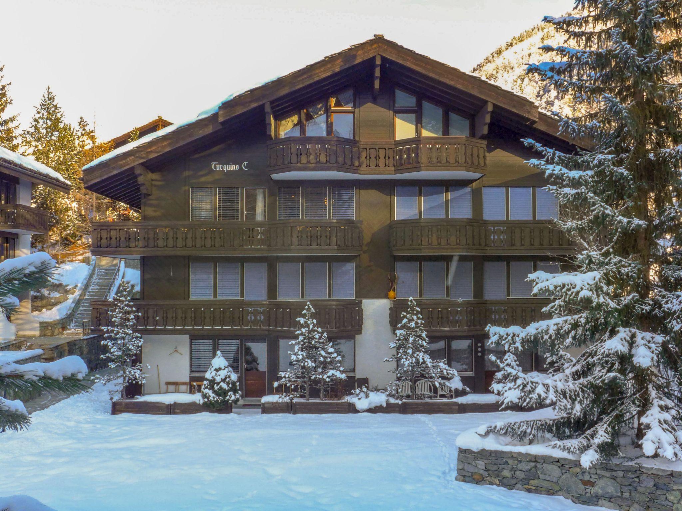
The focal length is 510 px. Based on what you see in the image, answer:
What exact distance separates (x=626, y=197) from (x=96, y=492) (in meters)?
13.1

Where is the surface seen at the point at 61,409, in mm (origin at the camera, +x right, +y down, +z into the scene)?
(-9877, 5453, 17906)

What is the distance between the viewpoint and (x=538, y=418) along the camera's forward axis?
1172 cm

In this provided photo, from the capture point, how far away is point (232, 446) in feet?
45.4

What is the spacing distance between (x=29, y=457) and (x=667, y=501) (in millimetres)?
14698

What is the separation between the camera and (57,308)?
30469 mm

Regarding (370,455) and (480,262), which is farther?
(480,262)

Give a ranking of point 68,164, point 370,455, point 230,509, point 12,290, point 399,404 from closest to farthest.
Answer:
point 12,290 < point 230,509 < point 370,455 < point 399,404 < point 68,164

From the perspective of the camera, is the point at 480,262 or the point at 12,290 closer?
the point at 12,290

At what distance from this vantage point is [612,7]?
1077cm

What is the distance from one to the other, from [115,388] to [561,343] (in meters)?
17.7

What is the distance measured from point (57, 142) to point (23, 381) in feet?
157

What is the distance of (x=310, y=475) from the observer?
38.6ft

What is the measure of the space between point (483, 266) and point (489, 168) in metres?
3.98

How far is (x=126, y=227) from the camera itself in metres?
19.1

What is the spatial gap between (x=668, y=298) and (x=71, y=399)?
2008 cm

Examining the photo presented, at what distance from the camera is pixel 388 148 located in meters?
19.6

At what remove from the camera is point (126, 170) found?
19.7m

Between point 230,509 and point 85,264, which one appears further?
point 85,264

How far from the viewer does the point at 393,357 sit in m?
18.2

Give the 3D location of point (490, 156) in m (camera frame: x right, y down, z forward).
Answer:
(6.04, -4.00, 20.48)

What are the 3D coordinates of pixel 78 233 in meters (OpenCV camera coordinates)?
(-24.12, -2.00, 46.56)

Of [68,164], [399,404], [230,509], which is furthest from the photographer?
[68,164]
